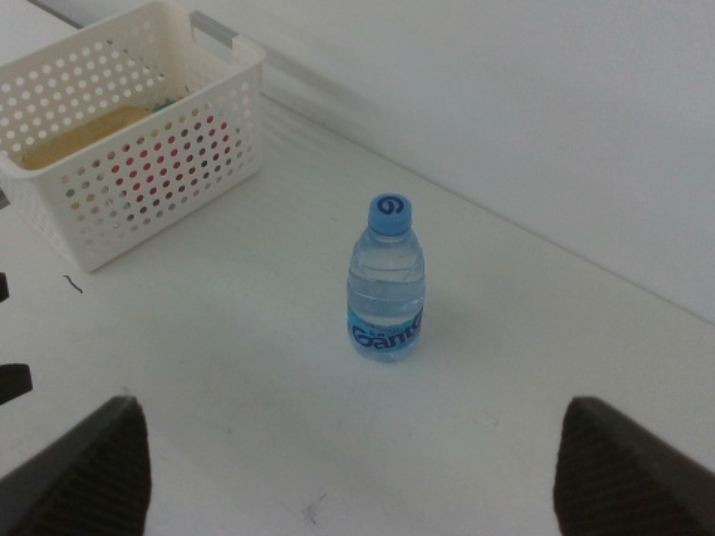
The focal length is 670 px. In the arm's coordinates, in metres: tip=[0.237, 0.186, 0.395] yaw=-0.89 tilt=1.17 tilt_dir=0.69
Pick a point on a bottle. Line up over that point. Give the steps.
Bottle: pixel (385, 280)
Where the gripper would land: below the picture
Error right in the picture ≈ 0.041 m
Error up in the picture ≈ 0.304 m
Picture right, in the arm's axes = (cos(yaw), sin(yaw)) = (cos(-0.89), sin(-0.89)) = (0.629, -0.777)
Picture up, in the arm's axes = (-sin(yaw), cos(yaw)) = (0.777, 0.629)
Move = error right · picture right + error up · picture up = 0.041 · (0.629, -0.777) + 0.304 · (0.777, 0.629) = (0.262, 0.159) m
New position = tip + move = (0.237, 0.186) + (0.262, 0.159) = (0.499, 0.345) m
Length of the move = √(0.262² + 0.159²) = 0.306 m
Lined up before the move (within 0.02 m)? 0.306 ≥ 0.02, so no
